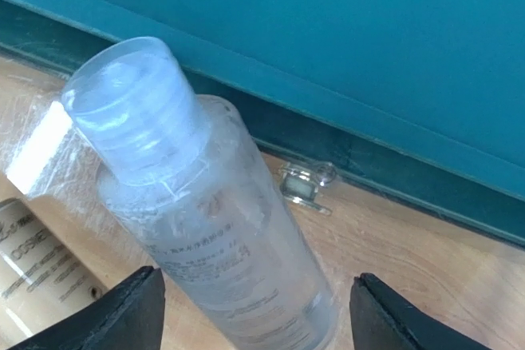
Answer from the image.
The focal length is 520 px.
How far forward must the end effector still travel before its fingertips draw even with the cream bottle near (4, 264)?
0.009 m
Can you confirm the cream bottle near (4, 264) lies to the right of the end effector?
No
